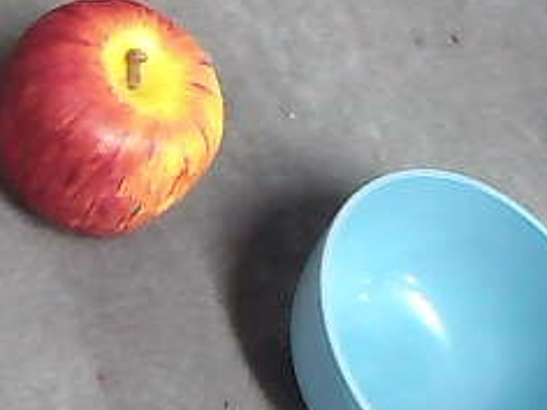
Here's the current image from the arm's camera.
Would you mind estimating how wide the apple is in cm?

7.1

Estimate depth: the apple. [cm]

32.0

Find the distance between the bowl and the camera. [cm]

40.9

